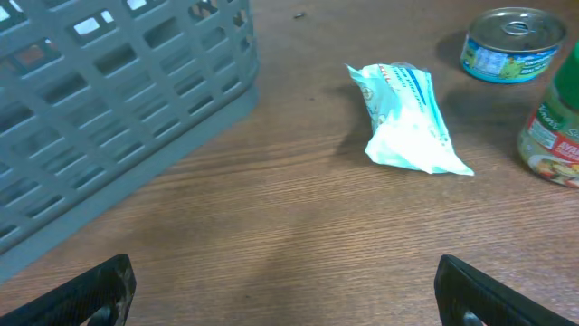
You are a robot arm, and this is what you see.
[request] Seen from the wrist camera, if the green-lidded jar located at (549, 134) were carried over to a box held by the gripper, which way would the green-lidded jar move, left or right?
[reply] left
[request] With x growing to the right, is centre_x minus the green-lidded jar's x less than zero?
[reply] yes
